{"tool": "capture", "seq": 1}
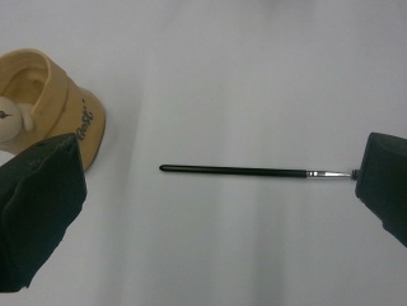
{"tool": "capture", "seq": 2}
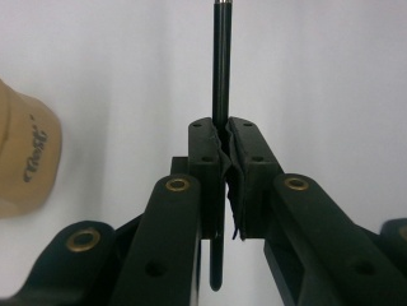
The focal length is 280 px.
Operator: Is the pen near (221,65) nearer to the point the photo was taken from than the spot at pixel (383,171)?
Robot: Yes.
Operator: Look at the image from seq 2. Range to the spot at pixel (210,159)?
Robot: 8.7 cm.
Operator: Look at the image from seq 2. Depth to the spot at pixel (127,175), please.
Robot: 19.4 cm.
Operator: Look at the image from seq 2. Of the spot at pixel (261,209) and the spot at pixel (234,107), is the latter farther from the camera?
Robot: Yes.
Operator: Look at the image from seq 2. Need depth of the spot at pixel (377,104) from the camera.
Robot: 19.6 cm.
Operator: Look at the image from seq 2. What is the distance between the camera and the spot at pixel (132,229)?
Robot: 7.2 cm.
